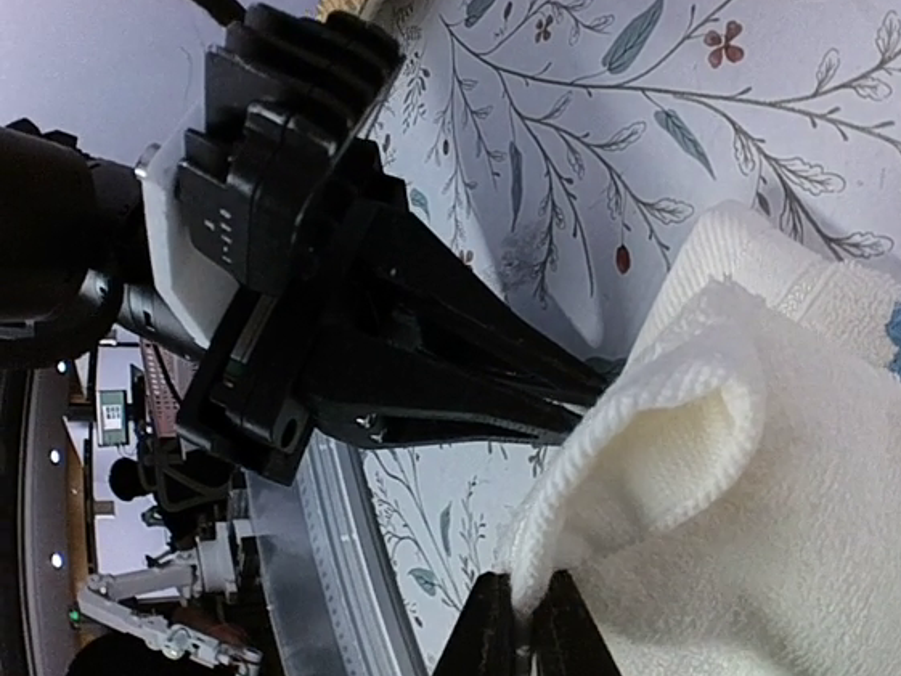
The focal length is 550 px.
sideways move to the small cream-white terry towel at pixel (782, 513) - 5.0 centimetres to the right
